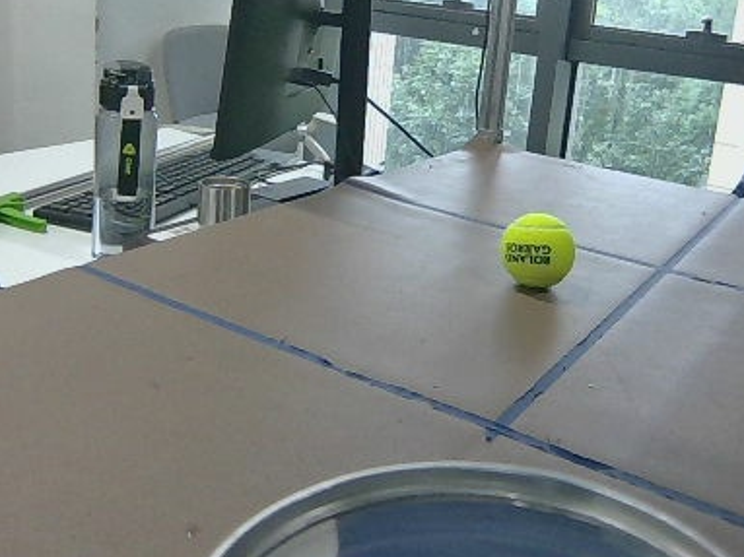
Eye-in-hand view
In reality, the ball is 64 millimeters wide.
Seen from the camera, the ball lies at a depth of 799 millimeters.
